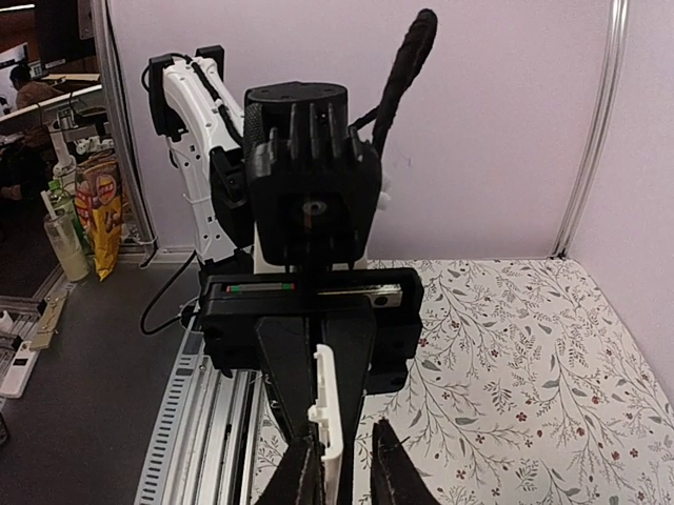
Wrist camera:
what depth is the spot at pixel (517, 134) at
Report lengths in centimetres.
66.4 centimetres
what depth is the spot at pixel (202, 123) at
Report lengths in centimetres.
29.7 centimetres
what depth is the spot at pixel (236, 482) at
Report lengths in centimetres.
37.9 centimetres
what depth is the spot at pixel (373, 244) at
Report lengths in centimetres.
81.3 centimetres
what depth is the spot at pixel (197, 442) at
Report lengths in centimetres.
41.9 centimetres
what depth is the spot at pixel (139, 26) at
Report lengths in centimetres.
50.5 centimetres
